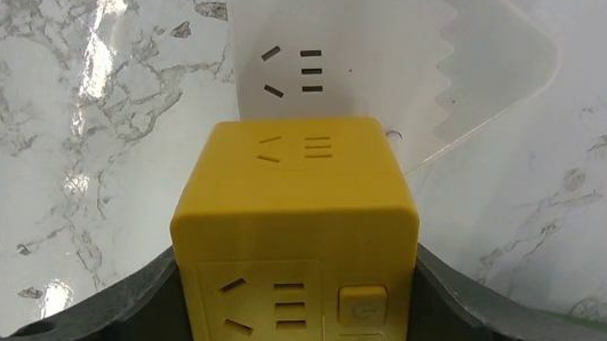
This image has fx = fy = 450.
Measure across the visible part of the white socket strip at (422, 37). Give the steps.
Real size ≈ 13.9 cm
Opposite edges: (232, 37), (549, 37)
Size in pixels = 549 - 232 = 317 px
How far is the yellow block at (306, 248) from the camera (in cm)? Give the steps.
Real size ≈ 5.9 cm
Opposite edges: (176, 252), (416, 246)
Size in pixels = sqrt((416 - 176)^2 + (252 - 246)^2) = 240 px
Depth = focal length * real size / size in pixels = 450 * 5.9 / 240 = 11.1 cm
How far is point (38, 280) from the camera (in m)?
0.22
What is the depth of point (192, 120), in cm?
19.6
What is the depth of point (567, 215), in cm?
24.5
